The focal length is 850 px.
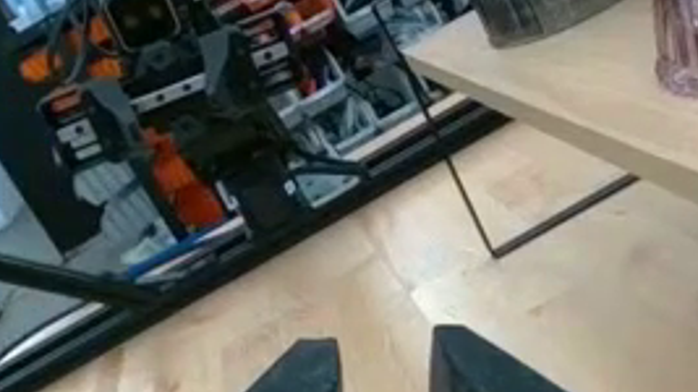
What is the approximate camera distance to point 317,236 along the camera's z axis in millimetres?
765

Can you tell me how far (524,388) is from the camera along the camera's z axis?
85mm

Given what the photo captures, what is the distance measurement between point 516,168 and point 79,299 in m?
0.483

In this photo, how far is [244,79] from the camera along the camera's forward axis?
1.926ft

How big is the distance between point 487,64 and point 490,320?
16.5cm

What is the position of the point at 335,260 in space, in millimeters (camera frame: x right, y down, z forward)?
(-12, 53, 693)

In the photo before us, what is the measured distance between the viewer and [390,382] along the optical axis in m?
0.477

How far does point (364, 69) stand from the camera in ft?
8.190

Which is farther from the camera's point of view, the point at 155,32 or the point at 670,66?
the point at 155,32

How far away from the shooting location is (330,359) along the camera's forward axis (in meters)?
0.092

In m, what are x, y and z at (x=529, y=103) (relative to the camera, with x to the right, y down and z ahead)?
(0.065, -0.034, 0.312)

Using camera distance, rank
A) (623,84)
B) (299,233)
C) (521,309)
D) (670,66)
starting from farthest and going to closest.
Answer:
(299,233) → (521,309) → (623,84) → (670,66)

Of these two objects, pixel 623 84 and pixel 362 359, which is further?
pixel 362 359

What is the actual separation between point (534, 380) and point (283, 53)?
54.2cm

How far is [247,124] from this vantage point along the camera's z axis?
0.725 m

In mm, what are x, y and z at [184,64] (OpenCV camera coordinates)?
(-116, -92, 585)

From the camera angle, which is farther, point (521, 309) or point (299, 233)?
point (299, 233)

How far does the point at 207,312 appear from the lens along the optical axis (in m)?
0.727

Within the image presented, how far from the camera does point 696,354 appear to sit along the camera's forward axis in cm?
37.8

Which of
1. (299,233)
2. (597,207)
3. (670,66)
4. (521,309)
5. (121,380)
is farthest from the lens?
(299,233)

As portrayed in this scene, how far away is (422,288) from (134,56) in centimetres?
25.6

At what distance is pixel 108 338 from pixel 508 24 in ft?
1.767
